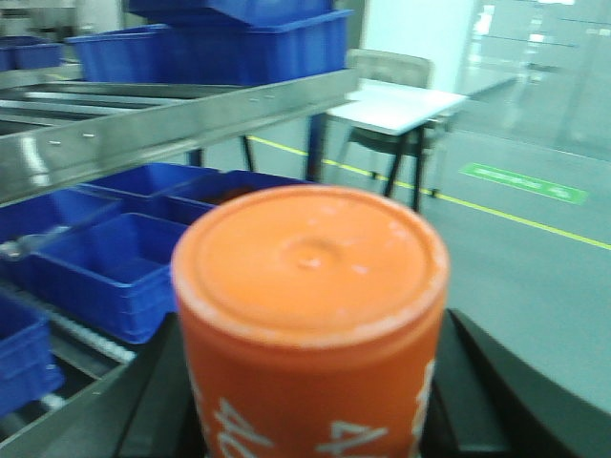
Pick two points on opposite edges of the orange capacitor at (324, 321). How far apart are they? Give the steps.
Actual span ≈ 4.4 cm
Edge pixels: (179, 321), (441, 321)
Span in pixels = 441 − 179 = 262 px
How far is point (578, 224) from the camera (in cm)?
361.7
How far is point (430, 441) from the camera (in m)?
0.088
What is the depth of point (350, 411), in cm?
7.4
